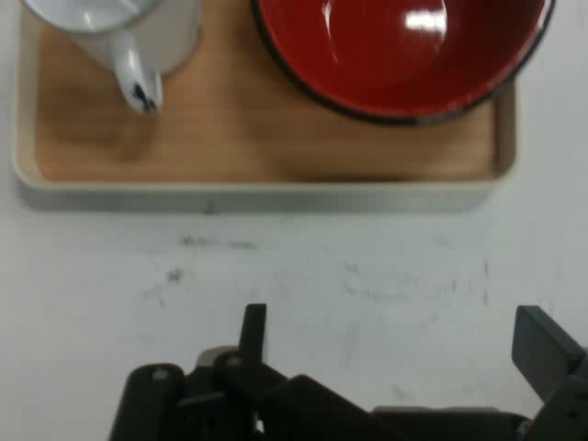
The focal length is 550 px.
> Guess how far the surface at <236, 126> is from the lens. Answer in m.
Somewhere near 0.358m.
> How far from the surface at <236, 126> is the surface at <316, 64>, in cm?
About 6.4cm, straight-line.
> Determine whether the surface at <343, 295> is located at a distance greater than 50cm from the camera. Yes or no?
no
